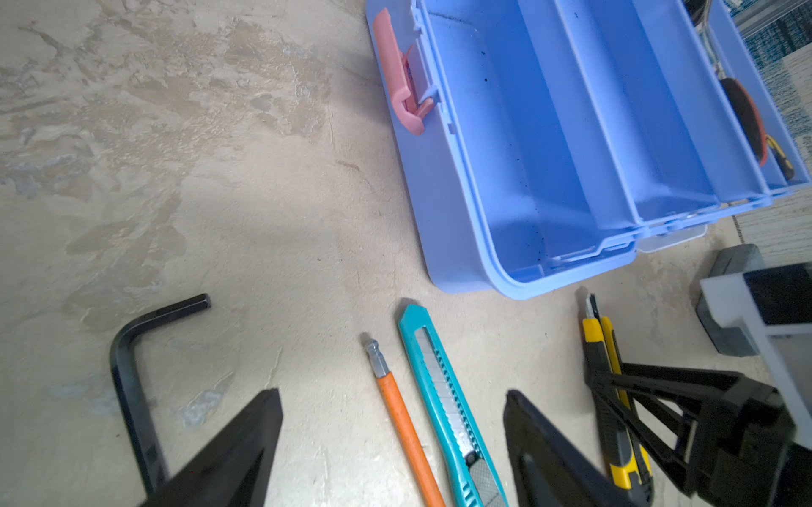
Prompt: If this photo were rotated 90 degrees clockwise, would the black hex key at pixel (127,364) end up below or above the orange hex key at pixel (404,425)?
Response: above

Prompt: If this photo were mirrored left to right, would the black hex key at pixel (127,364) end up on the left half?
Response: no

